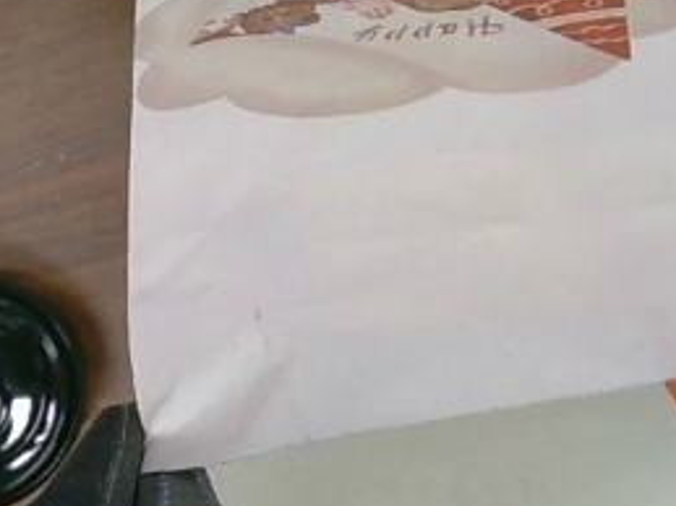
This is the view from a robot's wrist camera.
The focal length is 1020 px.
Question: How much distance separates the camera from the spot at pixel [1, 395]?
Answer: The camera is 37.8 centimetres from the spot at pixel [1, 395].

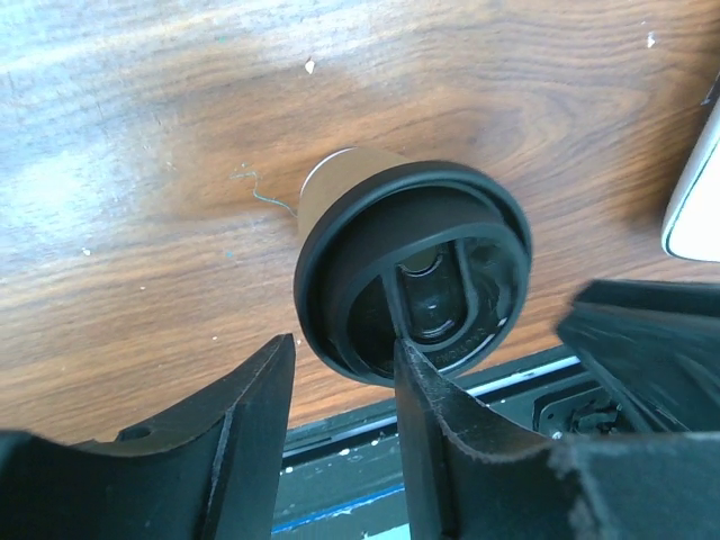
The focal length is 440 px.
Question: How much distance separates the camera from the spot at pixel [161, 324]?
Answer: The camera is 23.7 centimetres from the spot at pixel [161, 324].

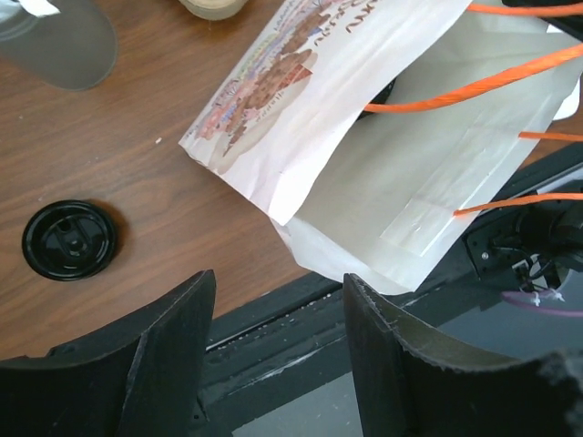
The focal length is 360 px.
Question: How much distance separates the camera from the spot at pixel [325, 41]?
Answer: The camera is 24.6 centimetres from the spot at pixel [325, 41].

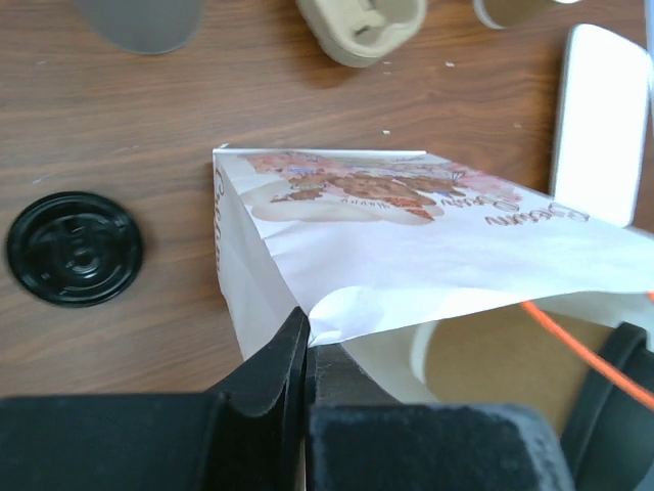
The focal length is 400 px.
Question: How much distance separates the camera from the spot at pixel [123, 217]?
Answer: The camera is 31.7 centimetres from the spot at pixel [123, 217].

